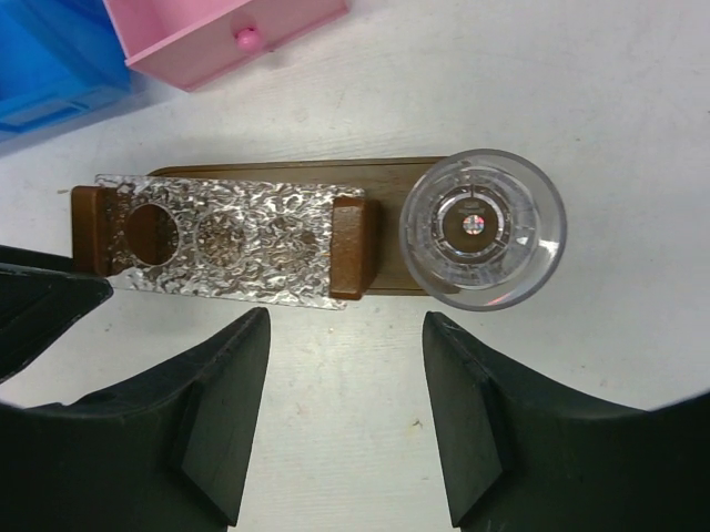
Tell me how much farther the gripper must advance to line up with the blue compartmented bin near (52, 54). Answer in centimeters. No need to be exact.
about 21 cm
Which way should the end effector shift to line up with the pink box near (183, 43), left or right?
left
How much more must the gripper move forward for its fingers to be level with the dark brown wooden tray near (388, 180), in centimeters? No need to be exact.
about 17 cm
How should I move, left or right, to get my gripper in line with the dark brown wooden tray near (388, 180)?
right
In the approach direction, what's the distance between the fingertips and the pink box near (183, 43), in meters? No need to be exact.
about 0.22 m
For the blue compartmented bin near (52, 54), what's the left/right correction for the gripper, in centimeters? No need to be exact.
left by 20 cm
